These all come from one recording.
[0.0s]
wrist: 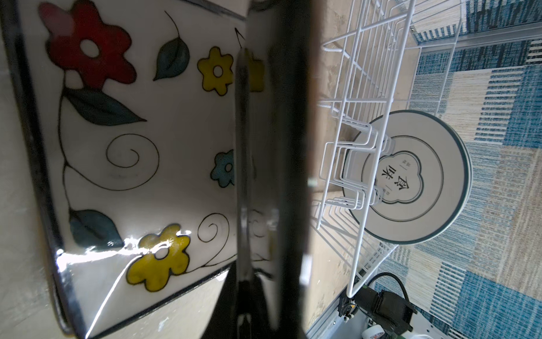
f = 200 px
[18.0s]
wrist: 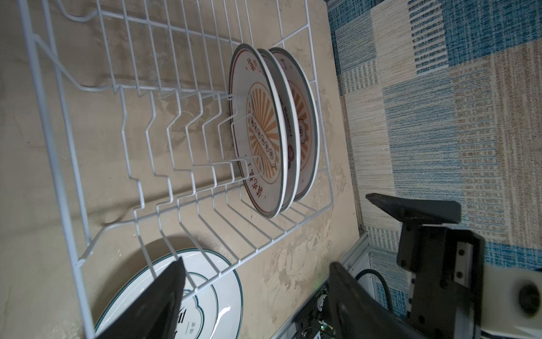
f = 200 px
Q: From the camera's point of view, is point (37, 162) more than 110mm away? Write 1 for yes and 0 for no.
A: 1
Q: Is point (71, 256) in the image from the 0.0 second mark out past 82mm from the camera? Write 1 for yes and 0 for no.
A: 1
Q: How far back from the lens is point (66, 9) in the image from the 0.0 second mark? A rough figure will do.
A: 88mm
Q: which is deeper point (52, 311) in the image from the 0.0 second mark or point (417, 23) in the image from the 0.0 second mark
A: point (417, 23) in the image from the 0.0 second mark
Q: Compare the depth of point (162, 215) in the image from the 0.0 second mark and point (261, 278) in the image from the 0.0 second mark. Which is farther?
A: point (162, 215) in the image from the 0.0 second mark
